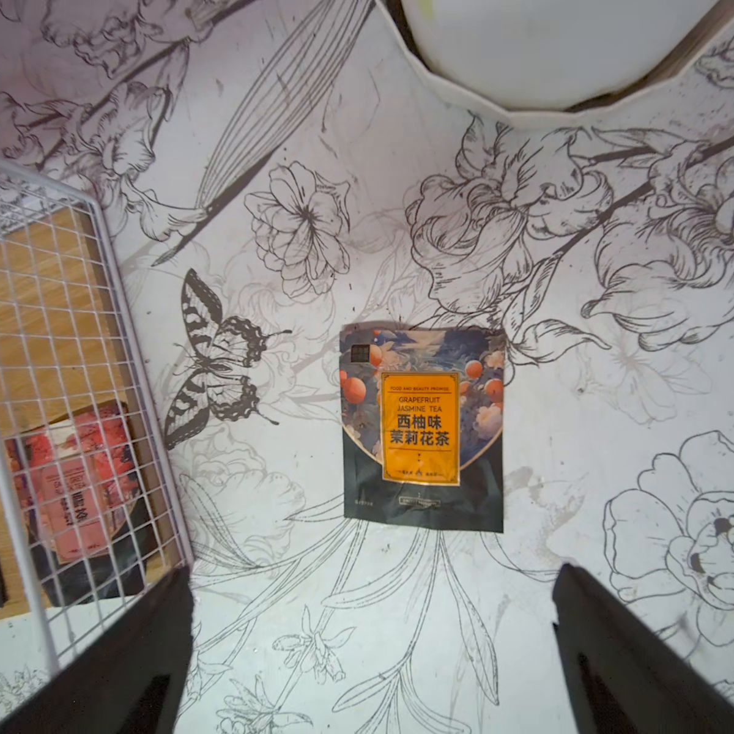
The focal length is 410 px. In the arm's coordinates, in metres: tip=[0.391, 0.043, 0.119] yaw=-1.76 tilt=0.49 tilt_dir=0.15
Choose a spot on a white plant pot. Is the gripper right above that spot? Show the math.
White plant pot: at (527, 51)
Going straight down, the gripper lands at: (414, 473)
Offset right in the picture ~ 0.042 m
Offset up in the picture ~ 0.149 m
Picture right, in the arm's axes = (cos(yaw), sin(yaw)) = (cos(-1.76), sin(-1.76)) = (-0.188, -0.982)
Picture up, in the arm's axes = (-sin(yaw), cos(yaw)) = (0.982, -0.188)
Move = offset right * picture right + offset up * picture up = 0.042 * (-0.188, -0.982) + 0.149 * (0.982, -0.188) = (0.138, -0.069) m
Goal = tip + move = (0.391, 0.043) + (0.138, -0.069) = (0.529, -0.026) m
Length of the move = sqrt(0.138**2 + (-0.069)**2) = 0.154 m
Lined up (within 0.02 m)? 0.154 >= 0.02, so no
